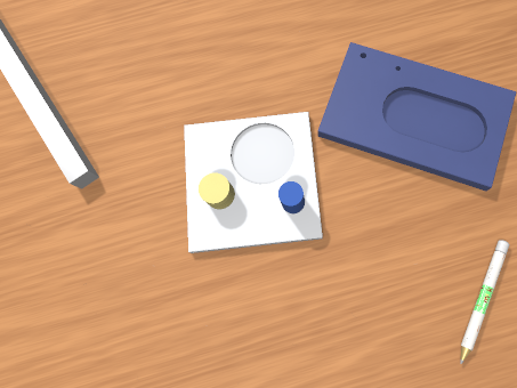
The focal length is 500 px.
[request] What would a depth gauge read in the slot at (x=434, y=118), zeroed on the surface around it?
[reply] 0.7 centimetres
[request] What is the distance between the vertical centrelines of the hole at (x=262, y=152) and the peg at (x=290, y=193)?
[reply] 4.6 centimetres
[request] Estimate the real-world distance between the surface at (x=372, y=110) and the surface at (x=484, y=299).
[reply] 16.1 centimetres
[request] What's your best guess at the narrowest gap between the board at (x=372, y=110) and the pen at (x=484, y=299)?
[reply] 3.8 centimetres
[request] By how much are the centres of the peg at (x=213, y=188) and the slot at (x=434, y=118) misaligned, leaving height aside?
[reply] 17.5 centimetres
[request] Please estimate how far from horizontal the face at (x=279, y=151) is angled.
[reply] 0°
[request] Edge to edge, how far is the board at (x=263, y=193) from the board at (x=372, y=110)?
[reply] 0.5 centimetres
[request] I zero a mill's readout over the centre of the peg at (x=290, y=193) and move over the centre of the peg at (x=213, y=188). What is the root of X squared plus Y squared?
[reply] 5.6 centimetres
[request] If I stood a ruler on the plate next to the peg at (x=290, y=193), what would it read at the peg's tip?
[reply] 3.1 centimetres
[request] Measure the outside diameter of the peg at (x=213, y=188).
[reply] 2.3 centimetres
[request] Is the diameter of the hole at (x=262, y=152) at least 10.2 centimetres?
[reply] no
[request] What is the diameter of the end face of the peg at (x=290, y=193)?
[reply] 1.8 centimetres
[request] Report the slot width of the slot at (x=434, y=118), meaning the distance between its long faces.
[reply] 4.1 centimetres
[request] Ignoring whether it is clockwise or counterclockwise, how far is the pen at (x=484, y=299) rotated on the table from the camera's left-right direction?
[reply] 64°
